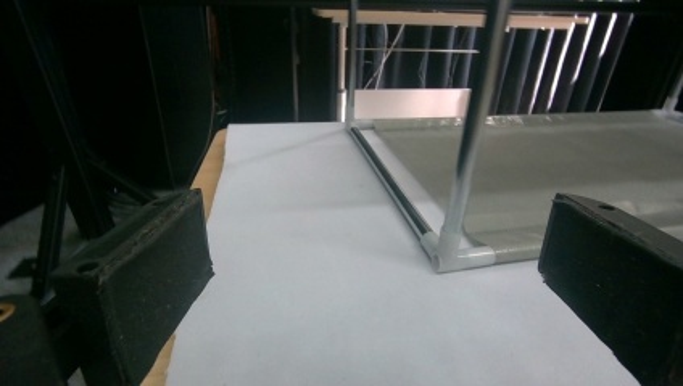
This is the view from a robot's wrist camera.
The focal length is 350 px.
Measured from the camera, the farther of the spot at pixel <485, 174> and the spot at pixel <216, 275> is the spot at pixel <485, 174>.
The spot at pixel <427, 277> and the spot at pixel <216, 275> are 11.8 cm apart.
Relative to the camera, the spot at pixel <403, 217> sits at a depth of 25.1 cm.
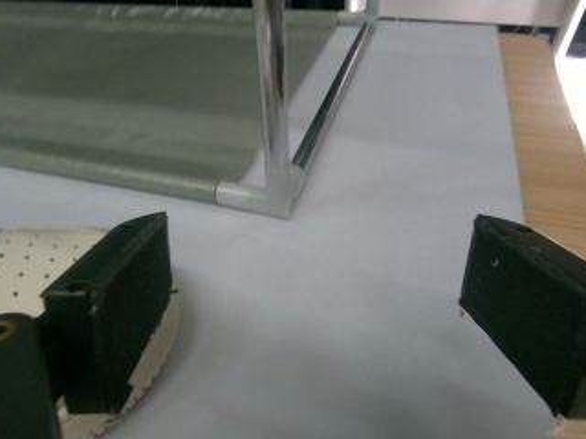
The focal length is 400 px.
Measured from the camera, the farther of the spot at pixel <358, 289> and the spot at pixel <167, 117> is the spot at pixel <167, 117>.
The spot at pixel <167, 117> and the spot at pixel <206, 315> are 15.1 cm apart.
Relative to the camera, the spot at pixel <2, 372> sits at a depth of 4.8 cm.
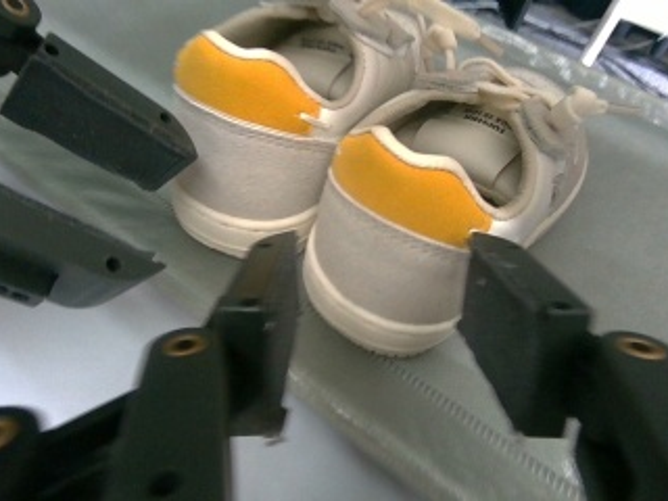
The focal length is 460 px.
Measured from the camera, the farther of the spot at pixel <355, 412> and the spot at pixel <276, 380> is the spot at pixel <355, 412>.
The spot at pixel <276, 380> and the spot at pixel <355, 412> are 6.6 cm apart.
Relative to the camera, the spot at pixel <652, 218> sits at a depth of 20.8 cm.
